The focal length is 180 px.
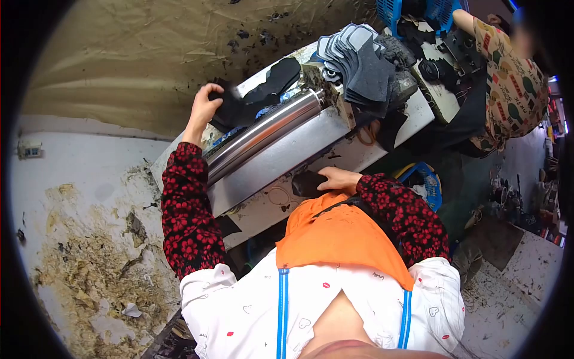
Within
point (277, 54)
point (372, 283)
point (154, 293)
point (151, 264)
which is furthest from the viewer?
point (277, 54)

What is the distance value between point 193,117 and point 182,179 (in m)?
0.14

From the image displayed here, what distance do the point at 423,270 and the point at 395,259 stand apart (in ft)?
0.19

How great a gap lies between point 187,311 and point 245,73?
3.324ft

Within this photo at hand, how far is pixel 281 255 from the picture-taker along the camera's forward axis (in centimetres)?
24.7

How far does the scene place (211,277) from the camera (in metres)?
0.22

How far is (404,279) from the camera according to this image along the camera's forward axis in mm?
191

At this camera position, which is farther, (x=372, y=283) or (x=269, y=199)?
(x=269, y=199)

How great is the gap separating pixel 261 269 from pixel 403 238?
279 mm

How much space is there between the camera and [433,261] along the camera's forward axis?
0.21 m

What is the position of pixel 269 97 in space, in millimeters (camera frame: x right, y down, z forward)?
(-78, -280, 570)

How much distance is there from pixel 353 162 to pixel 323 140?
215 millimetres

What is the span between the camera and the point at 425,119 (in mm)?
578

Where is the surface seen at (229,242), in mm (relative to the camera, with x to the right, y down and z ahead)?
(-254, 249, 683)

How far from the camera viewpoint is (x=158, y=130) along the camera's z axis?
2.565 ft

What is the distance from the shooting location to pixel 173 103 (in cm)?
68.3

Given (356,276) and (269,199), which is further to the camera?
(269,199)

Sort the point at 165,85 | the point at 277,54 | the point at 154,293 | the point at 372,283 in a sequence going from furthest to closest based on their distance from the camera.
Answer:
the point at 277,54
the point at 165,85
the point at 154,293
the point at 372,283

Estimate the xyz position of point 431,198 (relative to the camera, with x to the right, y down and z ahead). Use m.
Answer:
(1.022, 0.127, 1.066)

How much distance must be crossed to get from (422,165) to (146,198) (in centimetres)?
162.7

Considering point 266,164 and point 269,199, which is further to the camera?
point 269,199

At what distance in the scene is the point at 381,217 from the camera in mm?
387

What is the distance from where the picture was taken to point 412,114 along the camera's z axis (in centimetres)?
57.7
